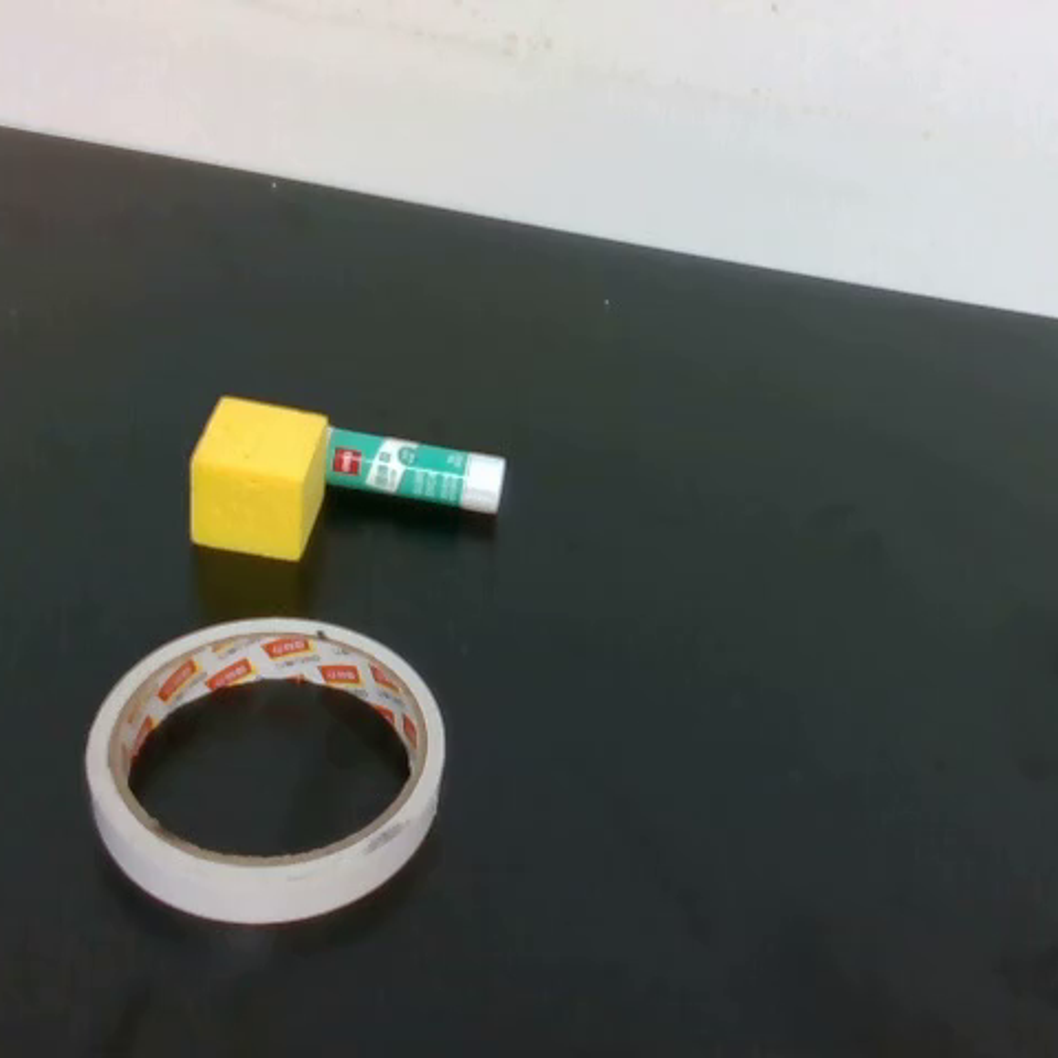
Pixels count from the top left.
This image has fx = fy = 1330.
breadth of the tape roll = 91 mm
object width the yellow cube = 45 mm
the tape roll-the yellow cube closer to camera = the tape roll
